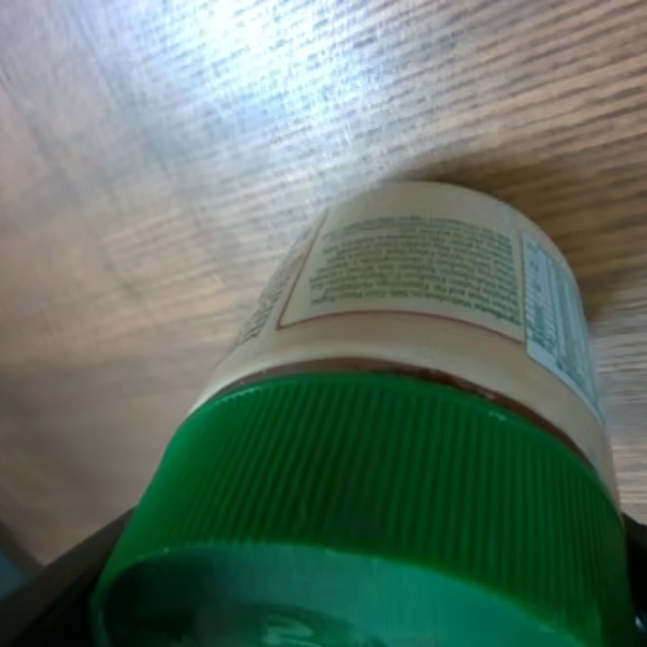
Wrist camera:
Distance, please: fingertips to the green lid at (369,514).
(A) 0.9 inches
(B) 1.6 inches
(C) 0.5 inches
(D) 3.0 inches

B

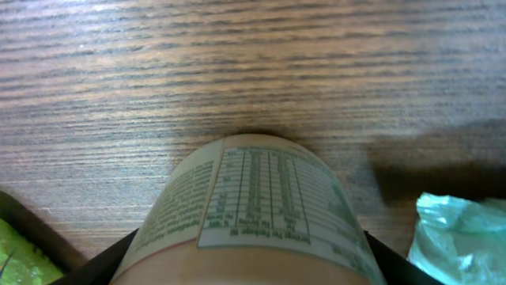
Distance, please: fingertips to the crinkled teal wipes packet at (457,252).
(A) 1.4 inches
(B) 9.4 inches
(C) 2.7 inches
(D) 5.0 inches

C

